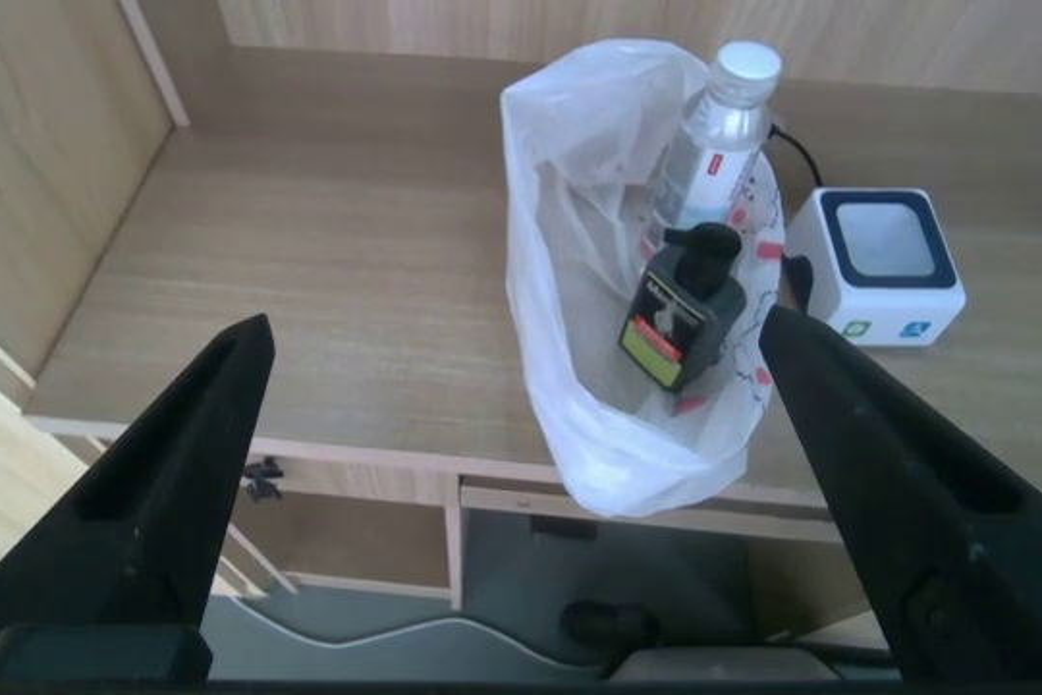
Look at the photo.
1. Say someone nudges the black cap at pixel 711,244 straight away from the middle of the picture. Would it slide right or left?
right
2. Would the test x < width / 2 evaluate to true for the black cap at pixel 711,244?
no
